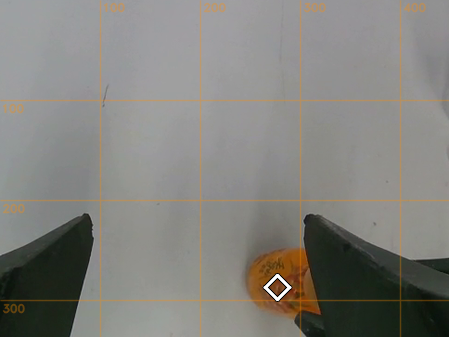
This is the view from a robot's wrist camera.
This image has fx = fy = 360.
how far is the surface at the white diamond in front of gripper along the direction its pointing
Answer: 1.6 inches.
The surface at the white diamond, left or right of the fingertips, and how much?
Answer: Right 2.6 inches.
